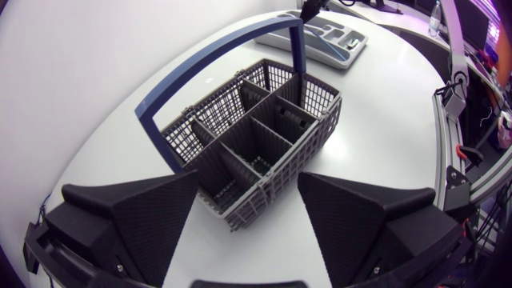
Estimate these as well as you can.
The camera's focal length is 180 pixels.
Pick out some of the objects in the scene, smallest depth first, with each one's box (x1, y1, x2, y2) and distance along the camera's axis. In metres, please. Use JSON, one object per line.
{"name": "gray plastic cutlery basket", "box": [158, 58, 342, 230], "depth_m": 0.256}
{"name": "gray cutlery tray", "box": [254, 11, 368, 70], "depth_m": 0.516}

